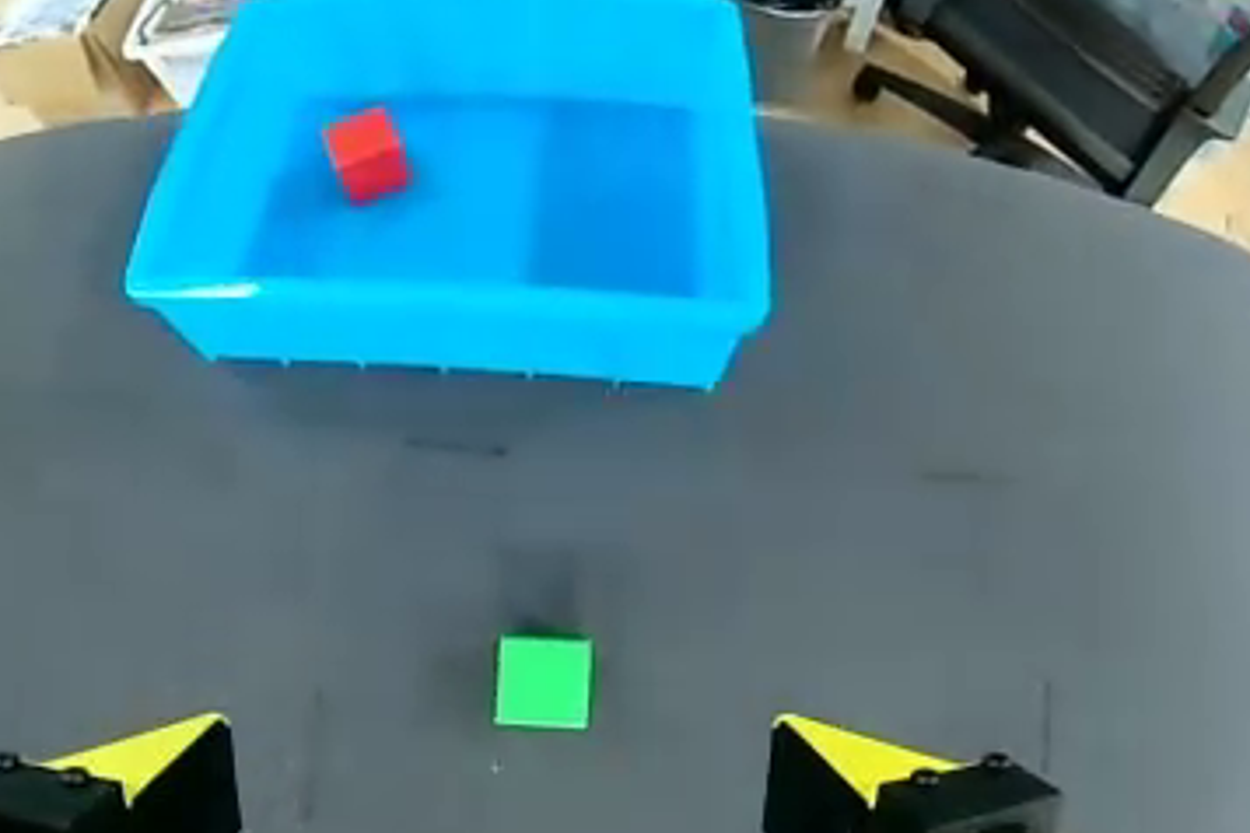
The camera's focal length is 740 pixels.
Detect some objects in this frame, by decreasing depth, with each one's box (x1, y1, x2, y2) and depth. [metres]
1. red cube: [326, 108, 410, 203], 0.289 m
2. green cube: [494, 637, 592, 732], 0.231 m

